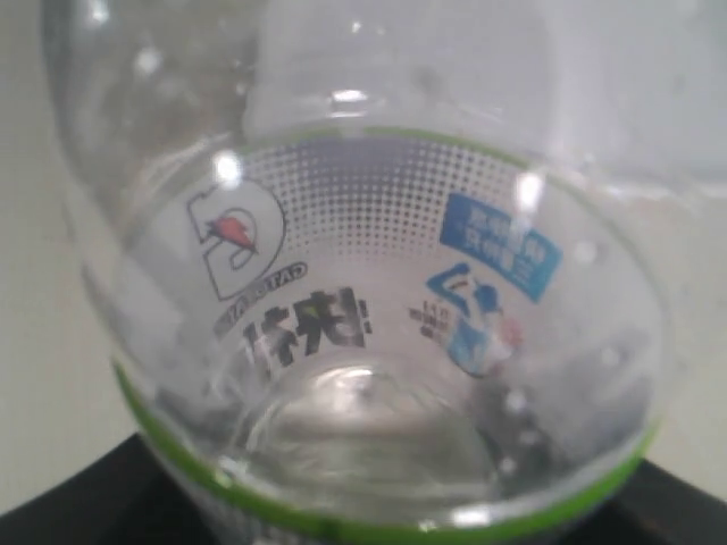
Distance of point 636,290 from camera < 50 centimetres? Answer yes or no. Yes.
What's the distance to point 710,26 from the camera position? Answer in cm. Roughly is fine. Approx. 30 centimetres.
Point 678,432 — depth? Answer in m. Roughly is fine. Approx. 0.20 metres.
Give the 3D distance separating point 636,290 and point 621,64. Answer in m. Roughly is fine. Approx. 0.13 metres.
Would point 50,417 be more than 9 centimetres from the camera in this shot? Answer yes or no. Yes.
